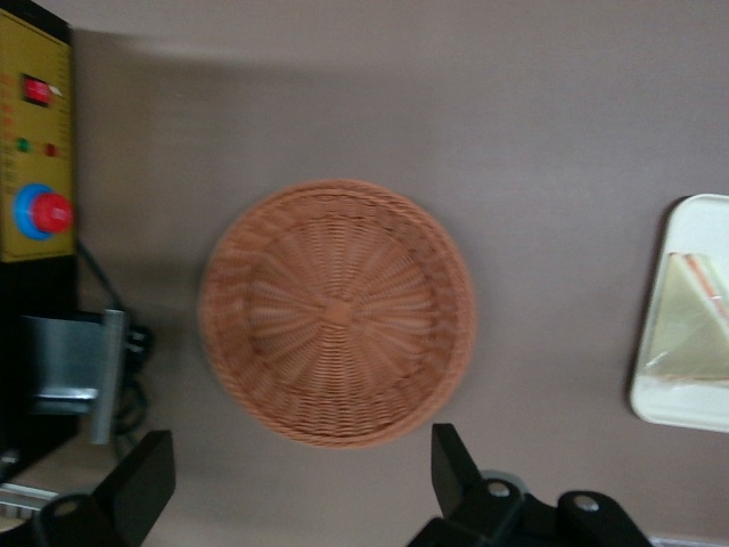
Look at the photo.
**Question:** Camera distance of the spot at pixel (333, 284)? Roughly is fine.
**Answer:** Around 508 millimetres

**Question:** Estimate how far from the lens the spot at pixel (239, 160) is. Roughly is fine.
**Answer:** Around 506 millimetres

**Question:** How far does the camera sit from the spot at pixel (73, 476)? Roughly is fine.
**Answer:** Around 576 millimetres

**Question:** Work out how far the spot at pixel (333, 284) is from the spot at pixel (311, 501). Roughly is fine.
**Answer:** Around 286 millimetres

